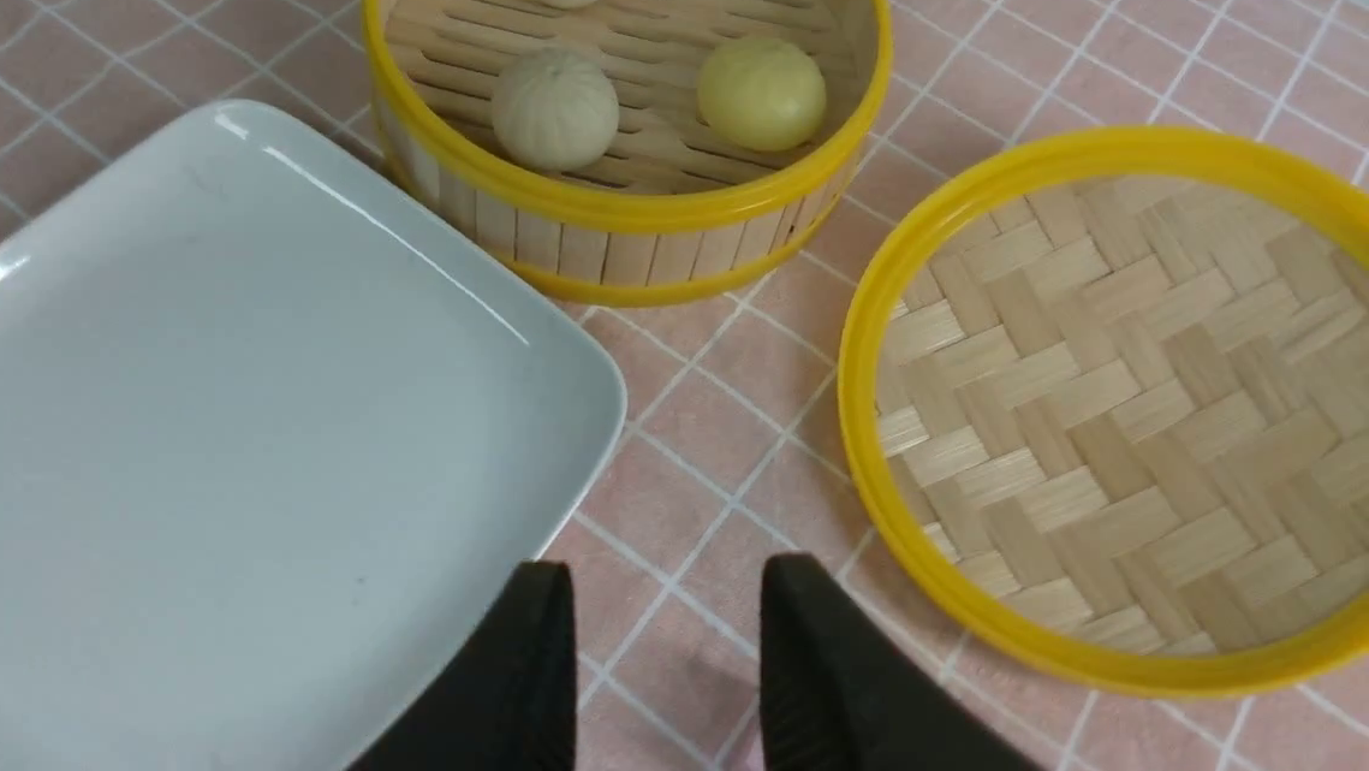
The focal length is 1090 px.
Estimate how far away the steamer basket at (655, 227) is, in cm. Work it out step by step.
Actual size ~ 20.7 cm
Edges: (373, 105), (879, 105)
Size in the image = 879 - 373 = 506 px
Depth = focal length * actual size / size in the image = 1090 * 20.7 / 506 = 44.6 cm
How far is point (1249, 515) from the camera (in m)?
0.402
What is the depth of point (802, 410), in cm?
44.8
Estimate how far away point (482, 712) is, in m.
0.084
